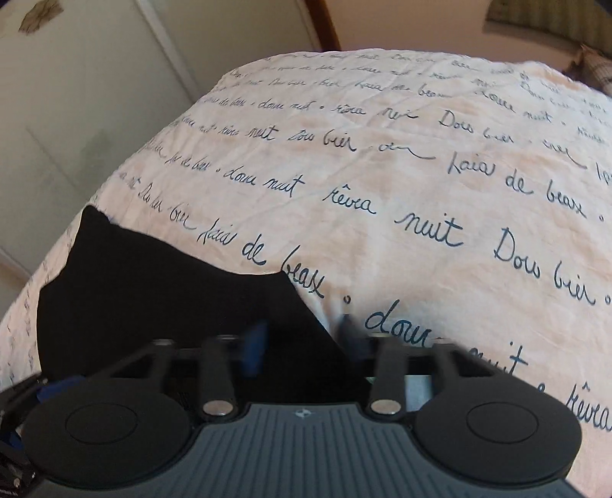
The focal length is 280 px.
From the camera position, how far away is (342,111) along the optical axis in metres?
0.283

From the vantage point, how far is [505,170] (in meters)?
0.172

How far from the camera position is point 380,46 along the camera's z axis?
1.052 m

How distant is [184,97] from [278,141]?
70.4 centimetres

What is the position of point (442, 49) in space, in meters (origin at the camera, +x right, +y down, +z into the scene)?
(0.589, -0.897, 0.870)

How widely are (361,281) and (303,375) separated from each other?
69 mm

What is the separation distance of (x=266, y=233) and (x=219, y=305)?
67mm

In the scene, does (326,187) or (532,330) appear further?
(326,187)

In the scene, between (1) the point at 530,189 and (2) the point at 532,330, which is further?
(1) the point at 530,189

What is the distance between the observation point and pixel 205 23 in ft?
2.223

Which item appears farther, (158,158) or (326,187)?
(158,158)

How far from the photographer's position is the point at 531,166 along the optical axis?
0.165 metres

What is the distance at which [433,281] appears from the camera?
5.84 inches

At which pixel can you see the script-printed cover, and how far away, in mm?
(420, 172), 196 mm

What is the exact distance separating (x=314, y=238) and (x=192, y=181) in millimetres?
180

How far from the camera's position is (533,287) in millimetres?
123

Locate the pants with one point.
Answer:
(152, 299)

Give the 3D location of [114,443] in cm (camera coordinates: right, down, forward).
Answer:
(-4.1, 4.0, 4.1)

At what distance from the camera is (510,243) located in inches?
5.60
